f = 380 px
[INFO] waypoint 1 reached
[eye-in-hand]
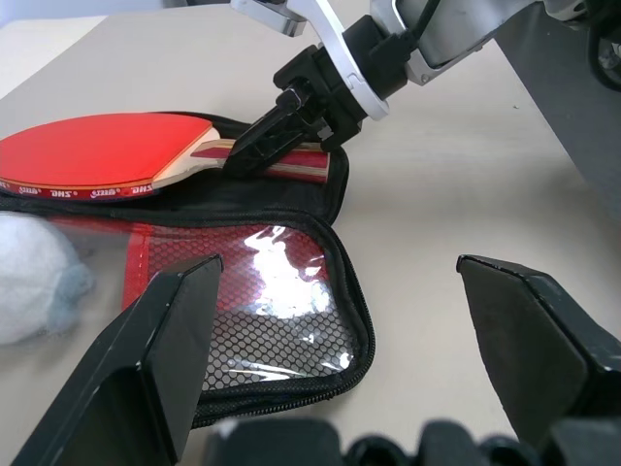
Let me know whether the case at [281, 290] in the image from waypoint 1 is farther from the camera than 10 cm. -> yep
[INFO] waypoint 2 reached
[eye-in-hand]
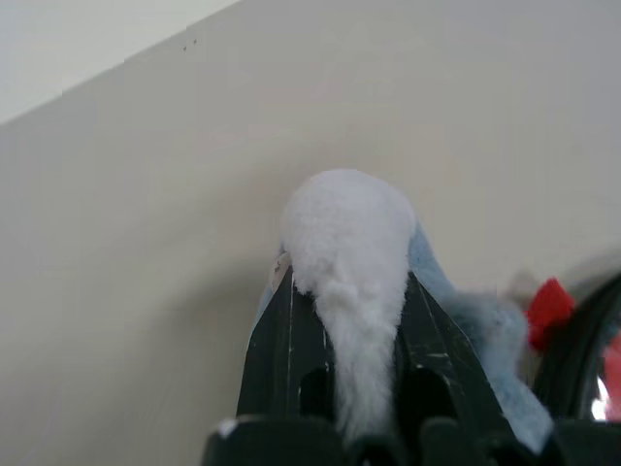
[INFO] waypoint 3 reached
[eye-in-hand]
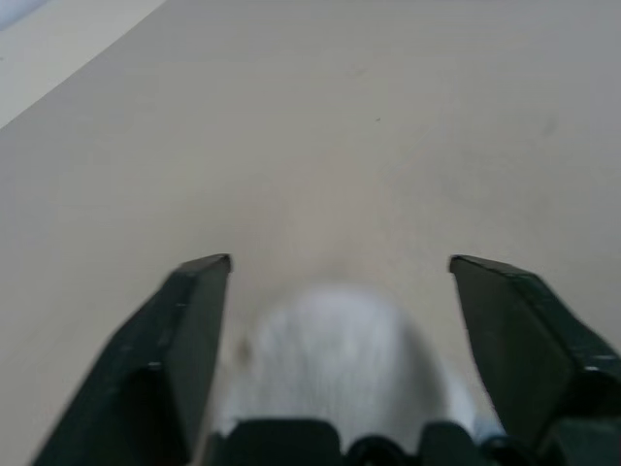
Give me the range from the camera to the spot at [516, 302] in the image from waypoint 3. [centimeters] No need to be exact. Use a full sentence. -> The distance between the lens and the spot at [516, 302] in the image from waypoint 3 is 7 cm.
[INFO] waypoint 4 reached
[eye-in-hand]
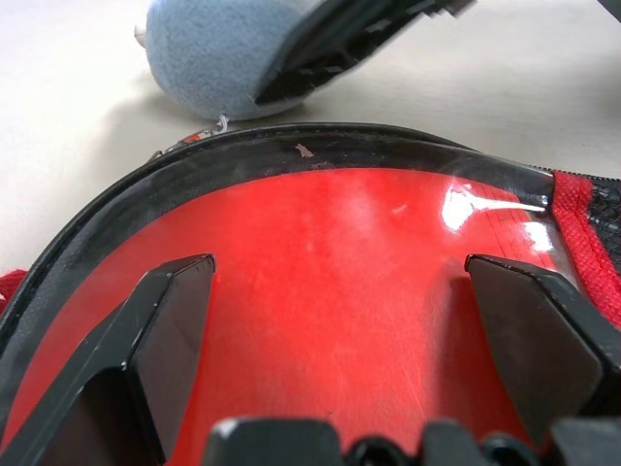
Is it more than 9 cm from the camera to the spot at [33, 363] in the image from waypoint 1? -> yep
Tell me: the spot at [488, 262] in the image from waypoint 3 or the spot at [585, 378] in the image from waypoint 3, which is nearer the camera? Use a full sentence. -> From the camera's viewpoint, the closer of the spot at [488, 262] in the image from waypoint 3 and the spot at [585, 378] in the image from waypoint 3 is the spot at [585, 378] in the image from waypoint 3.
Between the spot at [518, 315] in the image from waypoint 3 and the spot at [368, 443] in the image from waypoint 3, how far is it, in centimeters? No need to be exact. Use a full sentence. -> Measured point to point, the spot at [368, 443] in the image from waypoint 3 and the spot at [518, 315] in the image from waypoint 3 are 4 cm apart.
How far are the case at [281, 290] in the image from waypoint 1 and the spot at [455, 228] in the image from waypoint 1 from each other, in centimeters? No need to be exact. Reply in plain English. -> Straight-line distance, the case at [281, 290] in the image from waypoint 1 to the spot at [455, 228] in the image from waypoint 1: 13 cm.
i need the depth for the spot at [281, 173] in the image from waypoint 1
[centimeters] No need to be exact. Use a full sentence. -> The depth of the spot at [281, 173] in the image from waypoint 1 is 28 cm.
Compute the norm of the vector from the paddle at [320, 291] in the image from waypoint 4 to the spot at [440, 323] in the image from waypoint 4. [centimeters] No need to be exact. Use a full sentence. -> The 3D distance between the paddle at [320, 291] in the image from waypoint 4 and the spot at [440, 323] in the image from waypoint 4 comes to 3 cm.
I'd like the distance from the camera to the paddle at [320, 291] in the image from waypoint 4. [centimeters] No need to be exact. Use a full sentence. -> The distance between the lens and the paddle at [320, 291] in the image from waypoint 4 is 11 cm.
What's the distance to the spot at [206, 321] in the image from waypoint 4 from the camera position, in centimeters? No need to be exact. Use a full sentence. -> Judging by eye, the spot at [206, 321] in the image from waypoint 4 is 10 cm from the camera.
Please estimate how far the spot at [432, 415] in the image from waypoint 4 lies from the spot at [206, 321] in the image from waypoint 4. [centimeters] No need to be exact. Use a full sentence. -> The vector from the spot at [432, 415] in the image from waypoint 4 to the spot at [206, 321] in the image from waypoint 4 has a length of 6 cm.
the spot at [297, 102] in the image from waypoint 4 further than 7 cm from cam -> yep
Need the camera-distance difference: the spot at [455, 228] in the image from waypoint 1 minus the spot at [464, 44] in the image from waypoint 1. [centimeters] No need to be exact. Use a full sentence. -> Along the optical axis, the spot at [455, 228] in the image from waypoint 1 lies beyond the spot at [464, 44] in the image from waypoint 1 by 5 cm.
